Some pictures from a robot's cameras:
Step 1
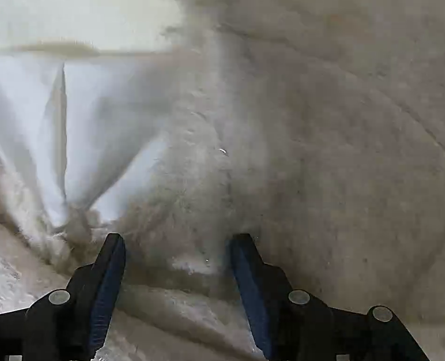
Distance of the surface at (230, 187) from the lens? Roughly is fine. 0.12 metres
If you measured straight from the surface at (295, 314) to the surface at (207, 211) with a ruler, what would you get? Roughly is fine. 0.06 metres
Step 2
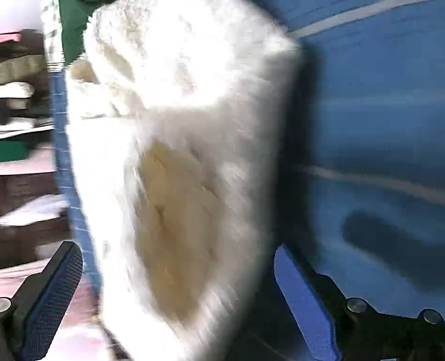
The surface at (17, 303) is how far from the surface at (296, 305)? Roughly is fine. 0.09 metres
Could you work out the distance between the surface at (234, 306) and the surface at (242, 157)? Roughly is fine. 0.08 metres
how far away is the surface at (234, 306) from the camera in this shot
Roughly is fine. 0.15 metres
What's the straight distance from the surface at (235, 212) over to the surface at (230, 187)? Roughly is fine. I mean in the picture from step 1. 0.01 metres
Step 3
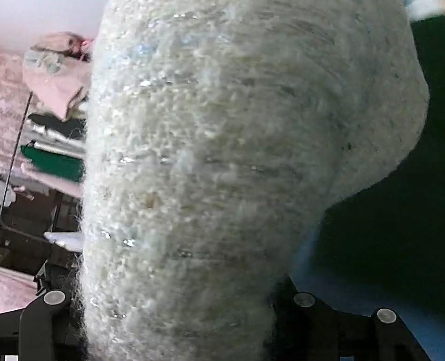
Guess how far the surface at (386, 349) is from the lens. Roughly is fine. 0.06 metres
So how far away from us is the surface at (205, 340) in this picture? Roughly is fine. 0.07 metres
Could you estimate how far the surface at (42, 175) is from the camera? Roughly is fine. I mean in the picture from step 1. 0.12 metres
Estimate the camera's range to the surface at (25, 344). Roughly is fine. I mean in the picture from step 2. 0.05 metres
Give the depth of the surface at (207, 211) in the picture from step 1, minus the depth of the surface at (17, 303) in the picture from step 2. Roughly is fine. 0.06 metres
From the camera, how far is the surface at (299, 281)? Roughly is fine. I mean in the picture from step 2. 0.09 metres
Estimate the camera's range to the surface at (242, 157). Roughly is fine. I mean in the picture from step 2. 0.14 metres
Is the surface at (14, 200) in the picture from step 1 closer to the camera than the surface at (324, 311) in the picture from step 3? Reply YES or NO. NO
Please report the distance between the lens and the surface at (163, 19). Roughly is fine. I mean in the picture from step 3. 0.06 metres
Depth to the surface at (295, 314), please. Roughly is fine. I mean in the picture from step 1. 0.08 metres
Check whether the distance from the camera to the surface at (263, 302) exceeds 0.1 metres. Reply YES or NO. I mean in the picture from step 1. NO
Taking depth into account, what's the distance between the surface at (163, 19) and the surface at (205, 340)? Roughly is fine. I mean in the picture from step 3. 0.08 metres
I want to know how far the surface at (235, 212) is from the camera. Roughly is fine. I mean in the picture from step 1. 0.12 metres
